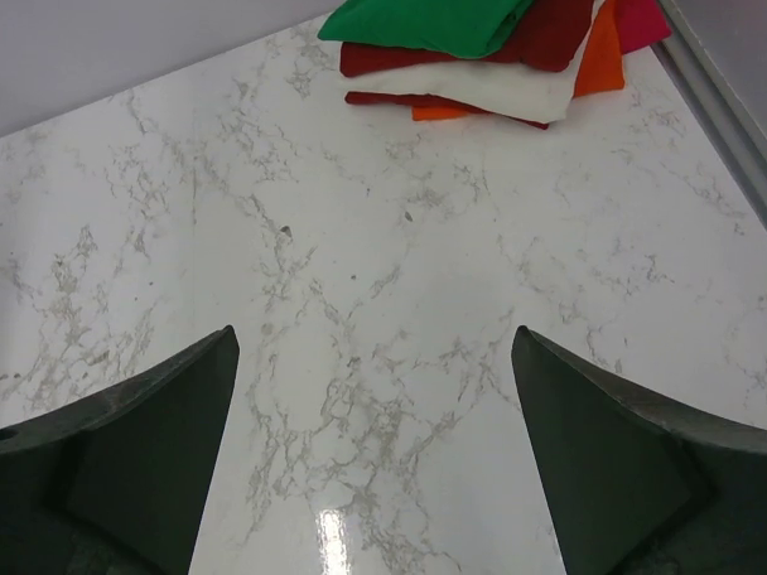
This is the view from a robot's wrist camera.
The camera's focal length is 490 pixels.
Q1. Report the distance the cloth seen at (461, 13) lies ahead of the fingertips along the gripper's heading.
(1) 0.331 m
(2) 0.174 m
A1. 1

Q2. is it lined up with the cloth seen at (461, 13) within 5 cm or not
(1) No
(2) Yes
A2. 1

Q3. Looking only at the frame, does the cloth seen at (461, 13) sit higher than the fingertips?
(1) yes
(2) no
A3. 1

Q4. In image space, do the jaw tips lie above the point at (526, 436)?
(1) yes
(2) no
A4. 1

